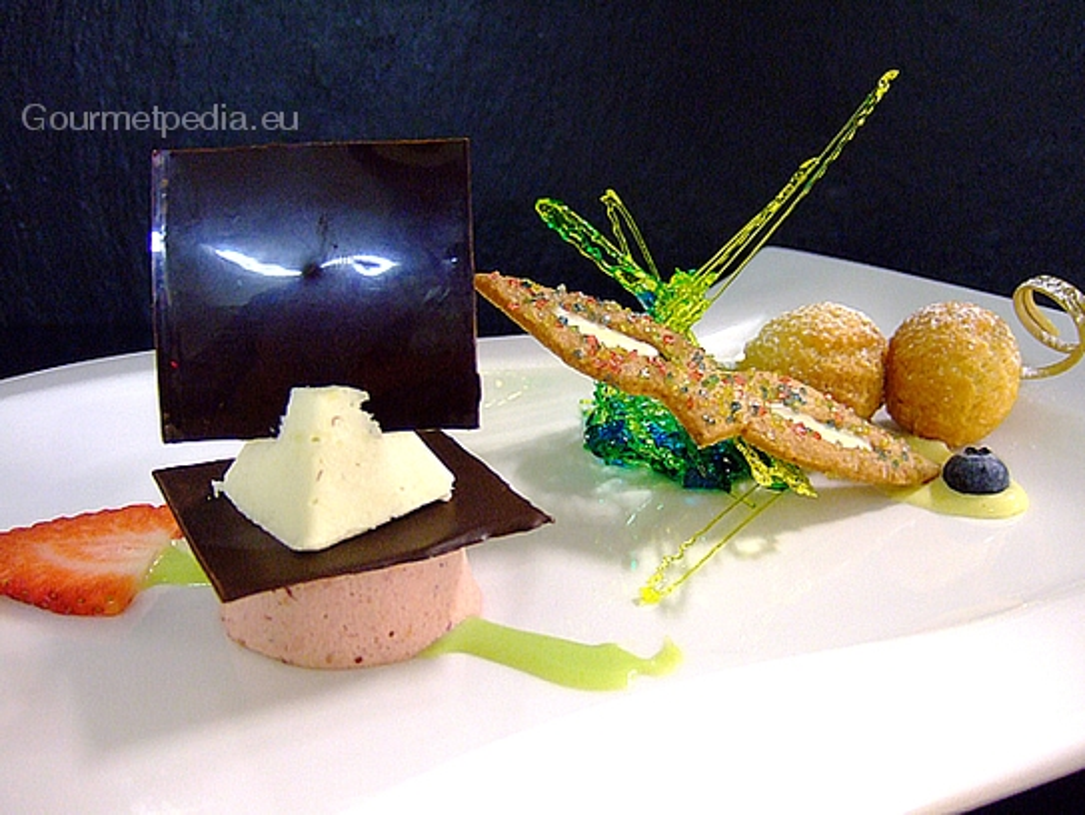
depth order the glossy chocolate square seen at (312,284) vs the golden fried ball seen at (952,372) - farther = the golden fried ball
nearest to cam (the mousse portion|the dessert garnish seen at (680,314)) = the mousse portion
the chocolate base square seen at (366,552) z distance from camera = 307 millimeters
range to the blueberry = 386 millimeters
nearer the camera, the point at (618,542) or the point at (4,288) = the point at (618,542)
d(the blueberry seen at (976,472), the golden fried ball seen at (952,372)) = 27 millimeters
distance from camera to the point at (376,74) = 492 millimeters
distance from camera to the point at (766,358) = 409 millimeters
